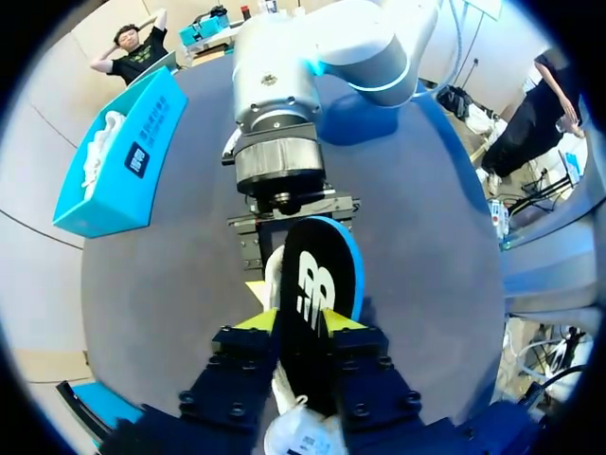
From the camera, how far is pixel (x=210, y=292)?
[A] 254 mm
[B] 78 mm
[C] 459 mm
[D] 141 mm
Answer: A
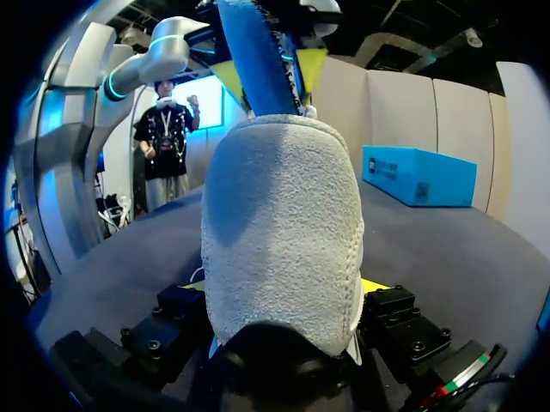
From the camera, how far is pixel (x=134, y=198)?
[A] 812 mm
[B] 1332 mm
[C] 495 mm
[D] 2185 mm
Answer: D
